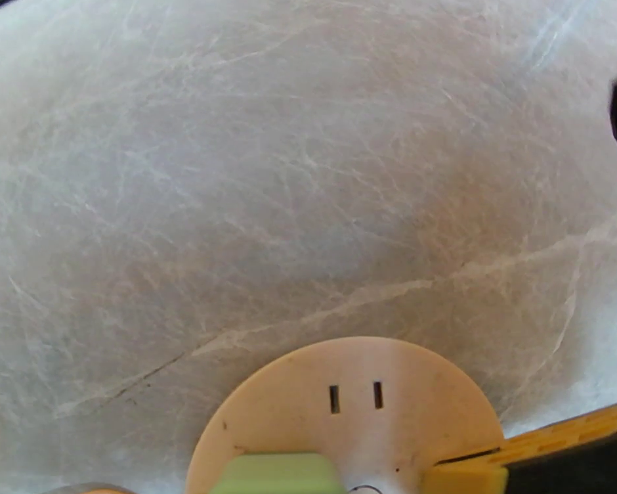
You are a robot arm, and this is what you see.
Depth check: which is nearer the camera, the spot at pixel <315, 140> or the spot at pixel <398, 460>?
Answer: The spot at pixel <398, 460>.
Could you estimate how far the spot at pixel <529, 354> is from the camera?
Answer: 15.5 centimetres.
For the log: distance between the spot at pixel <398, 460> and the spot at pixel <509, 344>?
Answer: 7.3 centimetres.
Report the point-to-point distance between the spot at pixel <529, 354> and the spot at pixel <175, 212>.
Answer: 14.7 centimetres.
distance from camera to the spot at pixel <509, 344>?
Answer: 15.5 centimetres.
